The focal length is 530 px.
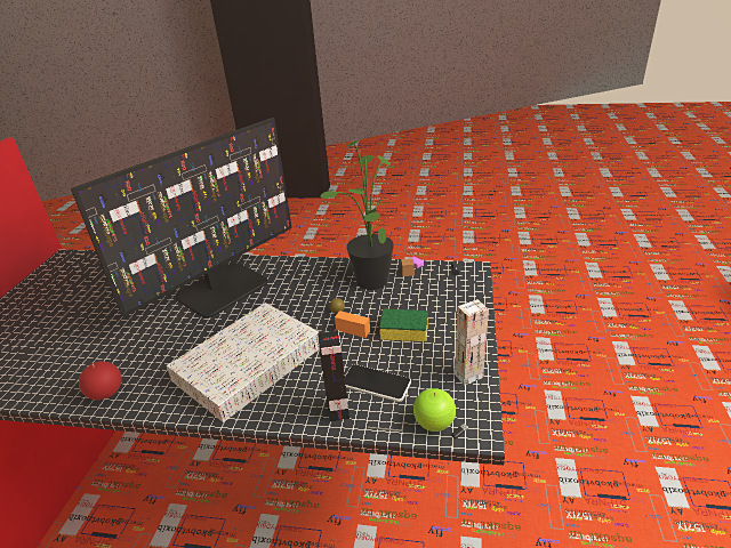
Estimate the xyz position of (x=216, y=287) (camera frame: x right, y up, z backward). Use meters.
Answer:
(-0.417, -0.037, -1.478)

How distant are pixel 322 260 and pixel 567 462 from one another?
110.8 cm

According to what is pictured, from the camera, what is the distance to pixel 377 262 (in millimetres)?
1378

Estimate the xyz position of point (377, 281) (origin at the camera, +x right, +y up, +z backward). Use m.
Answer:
(0.032, -0.020, -1.426)

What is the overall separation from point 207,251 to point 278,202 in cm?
25.8

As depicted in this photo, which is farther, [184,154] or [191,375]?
[184,154]

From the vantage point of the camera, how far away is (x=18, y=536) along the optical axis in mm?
1624

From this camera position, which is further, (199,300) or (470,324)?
(199,300)

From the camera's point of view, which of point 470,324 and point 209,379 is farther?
point 209,379

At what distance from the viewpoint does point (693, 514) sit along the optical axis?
1.652 meters

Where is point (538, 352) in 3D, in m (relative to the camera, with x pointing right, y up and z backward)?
(0.753, -0.341, -2.302)

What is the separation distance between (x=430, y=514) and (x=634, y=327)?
1337mm

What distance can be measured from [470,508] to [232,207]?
3.960 ft

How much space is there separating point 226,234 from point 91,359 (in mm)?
450

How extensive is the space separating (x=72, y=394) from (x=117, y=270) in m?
0.293

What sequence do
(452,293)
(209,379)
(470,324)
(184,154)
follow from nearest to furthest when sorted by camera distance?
(470,324)
(209,379)
(184,154)
(452,293)

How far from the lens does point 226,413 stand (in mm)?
1083

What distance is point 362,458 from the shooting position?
1902mm

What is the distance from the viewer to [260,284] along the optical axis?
148.2 cm

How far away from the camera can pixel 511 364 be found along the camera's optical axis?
224.8 centimetres

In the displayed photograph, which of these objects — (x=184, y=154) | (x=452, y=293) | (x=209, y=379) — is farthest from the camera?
(x=452, y=293)

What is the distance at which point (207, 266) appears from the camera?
141.9 centimetres

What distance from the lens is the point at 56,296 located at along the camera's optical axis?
1518 millimetres
